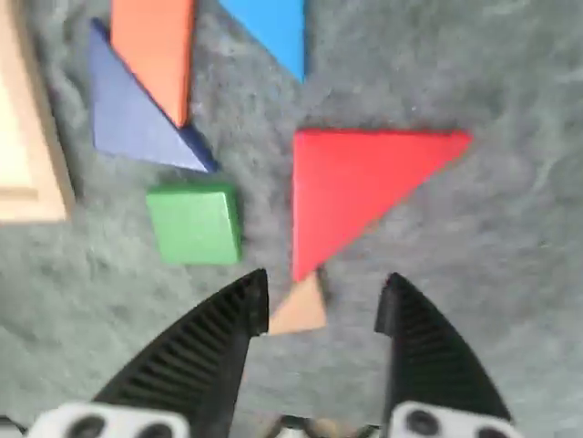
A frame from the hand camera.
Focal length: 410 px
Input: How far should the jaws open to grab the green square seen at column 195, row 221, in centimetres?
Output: Roughly 3.6 centimetres
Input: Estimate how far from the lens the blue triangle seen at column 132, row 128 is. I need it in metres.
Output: Roughly 0.157 metres
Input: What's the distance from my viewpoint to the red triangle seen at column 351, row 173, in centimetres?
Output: Roughly 16.4 centimetres
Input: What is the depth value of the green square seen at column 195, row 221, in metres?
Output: Roughly 0.171 metres
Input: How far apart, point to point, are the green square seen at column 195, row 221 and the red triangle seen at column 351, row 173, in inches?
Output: Roughly 2.6 inches
